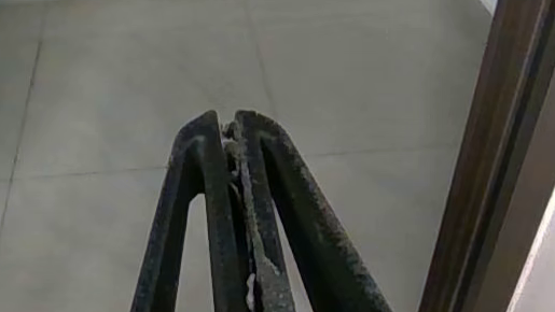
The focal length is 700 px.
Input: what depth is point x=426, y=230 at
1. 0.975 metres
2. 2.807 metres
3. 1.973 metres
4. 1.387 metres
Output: 4
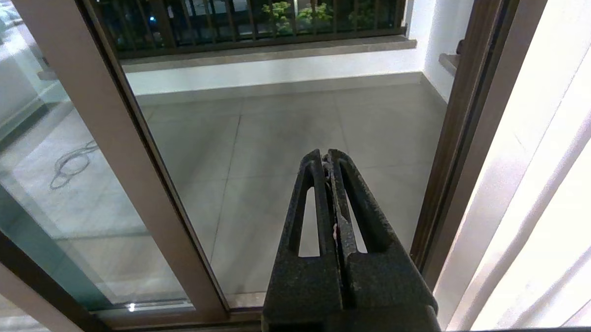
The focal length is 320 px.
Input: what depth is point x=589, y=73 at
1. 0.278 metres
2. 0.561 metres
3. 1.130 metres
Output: 1
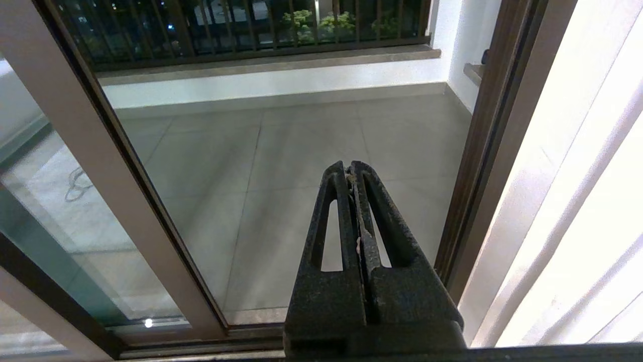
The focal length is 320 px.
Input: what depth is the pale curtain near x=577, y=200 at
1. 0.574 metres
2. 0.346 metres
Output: 2
